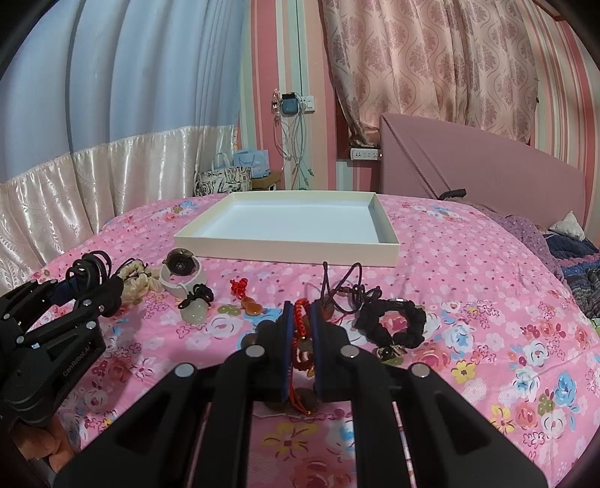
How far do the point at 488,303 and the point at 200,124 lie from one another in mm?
984

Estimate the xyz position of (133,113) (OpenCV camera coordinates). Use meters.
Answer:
(-0.502, -0.402, 0.475)

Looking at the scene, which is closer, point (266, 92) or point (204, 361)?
point (204, 361)

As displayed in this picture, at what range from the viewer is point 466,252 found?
0.958ft

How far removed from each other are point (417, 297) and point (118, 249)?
19.50 inches

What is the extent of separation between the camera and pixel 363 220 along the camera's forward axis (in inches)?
16.58

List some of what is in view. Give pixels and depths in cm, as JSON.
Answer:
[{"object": "red knot charm", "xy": [248, 300], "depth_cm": 23.5}, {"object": "white tray", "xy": [293, 244], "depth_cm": 29.1}, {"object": "black scrunchie", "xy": [394, 323], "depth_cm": 19.9}]

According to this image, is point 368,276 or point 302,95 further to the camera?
point 302,95

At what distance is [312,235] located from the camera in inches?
14.80

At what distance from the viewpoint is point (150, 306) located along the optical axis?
226 millimetres

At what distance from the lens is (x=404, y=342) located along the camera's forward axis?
16.8 cm

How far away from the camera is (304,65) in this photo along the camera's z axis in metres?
0.934

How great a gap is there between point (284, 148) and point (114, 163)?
2.860 ft

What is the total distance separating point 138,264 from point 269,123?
43.21 inches

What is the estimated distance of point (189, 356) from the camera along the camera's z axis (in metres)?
0.170

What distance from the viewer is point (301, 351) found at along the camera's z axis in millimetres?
105

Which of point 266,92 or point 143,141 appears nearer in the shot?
point 143,141

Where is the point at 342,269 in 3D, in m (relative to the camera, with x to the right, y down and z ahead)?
(0.054, 0.029, 0.288)
